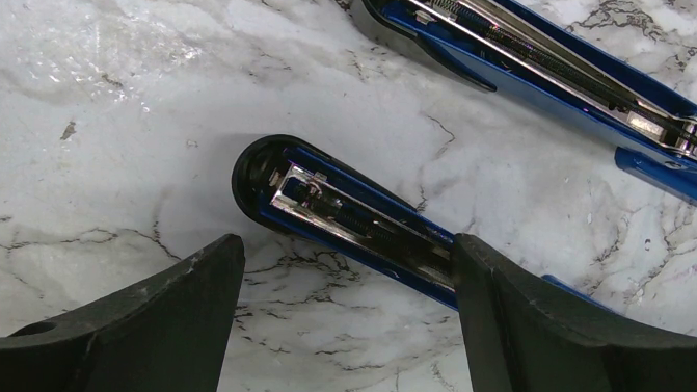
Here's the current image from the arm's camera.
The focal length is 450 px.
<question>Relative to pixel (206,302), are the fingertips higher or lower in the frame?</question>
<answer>The fingertips are higher in the frame.</answer>
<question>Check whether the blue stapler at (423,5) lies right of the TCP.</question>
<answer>Yes</answer>
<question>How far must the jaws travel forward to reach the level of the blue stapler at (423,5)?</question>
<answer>Something like 0.041 m.</answer>
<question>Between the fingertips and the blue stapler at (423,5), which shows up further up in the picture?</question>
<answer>In the picture, the blue stapler at (423,5) appears further up.</answer>
